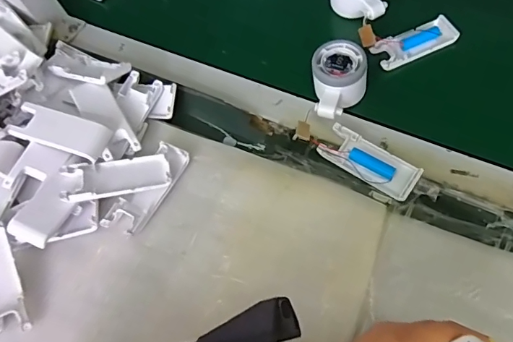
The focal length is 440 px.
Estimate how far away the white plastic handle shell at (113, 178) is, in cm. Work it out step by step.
Opposite edges: (67, 194), (171, 178)
Actual size ≈ 10.7 cm
Size in the image = √((171 − 67)² + (194 − 178)²) = 105 px
Depth = focal length × actual size / size in the image = 440 × 10.7 / 105 = 44.8 cm
